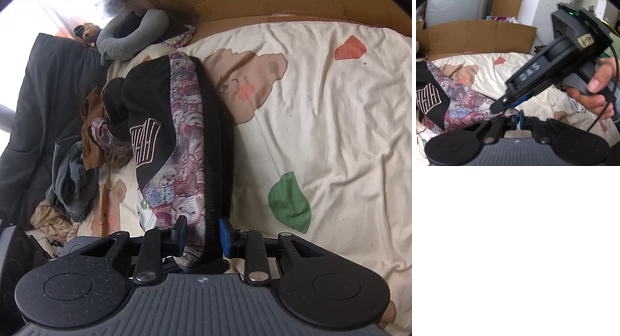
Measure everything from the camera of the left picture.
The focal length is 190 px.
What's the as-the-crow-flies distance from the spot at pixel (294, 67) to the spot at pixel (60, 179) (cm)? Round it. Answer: 64
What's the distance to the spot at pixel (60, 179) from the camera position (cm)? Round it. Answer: 45
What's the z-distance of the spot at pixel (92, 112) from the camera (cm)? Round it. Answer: 53
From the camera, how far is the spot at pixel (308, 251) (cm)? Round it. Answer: 7
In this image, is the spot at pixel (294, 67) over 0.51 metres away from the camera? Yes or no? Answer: No.
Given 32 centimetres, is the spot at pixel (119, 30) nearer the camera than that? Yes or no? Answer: No.
